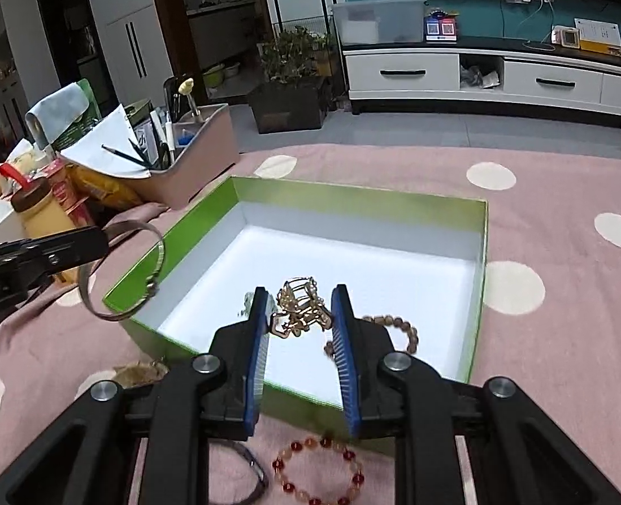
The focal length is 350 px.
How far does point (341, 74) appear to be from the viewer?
1828 mm

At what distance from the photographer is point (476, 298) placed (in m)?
0.242

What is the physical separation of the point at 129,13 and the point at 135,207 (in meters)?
2.608

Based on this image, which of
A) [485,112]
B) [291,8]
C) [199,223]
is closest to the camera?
[199,223]

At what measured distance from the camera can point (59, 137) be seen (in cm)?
50.8

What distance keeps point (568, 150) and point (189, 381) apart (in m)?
1.760

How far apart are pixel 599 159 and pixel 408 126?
1.323 meters

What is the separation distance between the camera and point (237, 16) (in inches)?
119.29

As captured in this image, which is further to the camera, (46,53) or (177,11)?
(46,53)

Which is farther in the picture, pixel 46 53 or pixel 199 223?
pixel 46 53

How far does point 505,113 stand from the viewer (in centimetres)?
154.8

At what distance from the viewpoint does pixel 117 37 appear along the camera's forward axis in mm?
2174

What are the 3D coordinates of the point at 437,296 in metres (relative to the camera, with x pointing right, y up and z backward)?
(0.114, -0.042, -0.300)

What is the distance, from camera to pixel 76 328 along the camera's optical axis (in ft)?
1.085

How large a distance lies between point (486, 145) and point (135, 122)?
4.644 feet

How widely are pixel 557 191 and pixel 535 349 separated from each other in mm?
253

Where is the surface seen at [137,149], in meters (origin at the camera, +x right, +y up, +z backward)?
(-0.249, 0.142, -0.437)

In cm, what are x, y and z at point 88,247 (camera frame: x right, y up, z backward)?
(-12.3, -0.1, -16.6)

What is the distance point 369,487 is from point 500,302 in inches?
7.57

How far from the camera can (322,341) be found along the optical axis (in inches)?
11.36

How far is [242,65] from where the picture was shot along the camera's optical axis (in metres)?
3.377

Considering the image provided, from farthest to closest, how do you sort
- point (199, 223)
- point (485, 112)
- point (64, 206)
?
point (485, 112), point (64, 206), point (199, 223)

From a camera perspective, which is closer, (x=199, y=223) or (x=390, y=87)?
(x=199, y=223)
